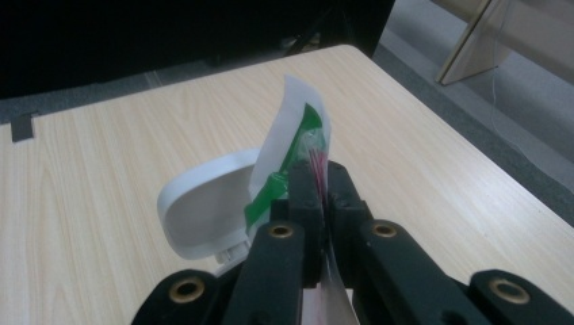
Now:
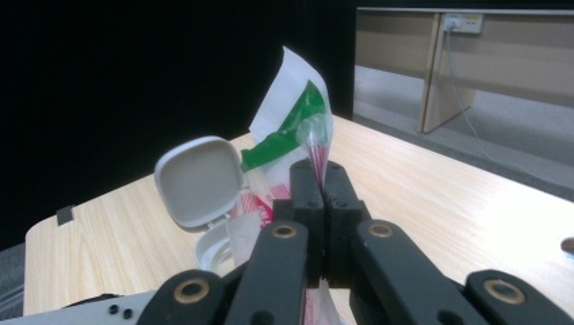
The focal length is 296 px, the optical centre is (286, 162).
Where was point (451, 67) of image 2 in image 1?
[505, 17]
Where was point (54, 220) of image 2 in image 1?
[8, 131]
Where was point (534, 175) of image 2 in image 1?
[530, 160]
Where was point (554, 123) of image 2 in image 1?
[572, 109]
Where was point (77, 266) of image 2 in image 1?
[38, 210]
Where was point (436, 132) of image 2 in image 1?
[454, 86]
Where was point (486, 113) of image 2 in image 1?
[511, 78]
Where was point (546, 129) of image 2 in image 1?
[562, 113]
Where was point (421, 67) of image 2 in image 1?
[471, 7]
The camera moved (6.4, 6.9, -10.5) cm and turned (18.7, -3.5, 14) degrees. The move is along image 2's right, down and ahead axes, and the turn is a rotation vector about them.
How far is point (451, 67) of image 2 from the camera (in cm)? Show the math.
Same point in image 1: (505, 17)
Lens distortion: small
Corrected for the turn = (505, 17) rotated by (-18.7, 3.5, -14) degrees = (477, 74)
Disparity in x = 477 − 451 = 26 px
Pixels from centre = 477 − 286 = 191 px
Depth = (focal length × move right − pixels from centre × move ahead) ÷ disparity = (296 × 6.4 − 191 × (-10.5)) ÷ 26 = (1894.4 − (-2005.5)) ÷ 26 = 3899.9 ÷ 26 = 150.0 cm
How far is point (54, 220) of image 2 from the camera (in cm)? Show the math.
Same point in image 1: (8, 131)
Lens distortion: small
Corrected for the turn = (8, 131) rotated by (-18.7, 3.5, -14) degrees = (38, 294)
Disparity in y = 294 − 220 = 74 px
Pixels from centre = 294 − 162 = 132 px
Depth = (focal length × move down − pixels from centre × move ahead) ÷ disparity = (296 × 6.9 − 132 × (-10.5)) ÷ 74 = (2042.4 − (-1386)) ÷ 74 = 3428.4 ÷ 74 = 46.3 cm
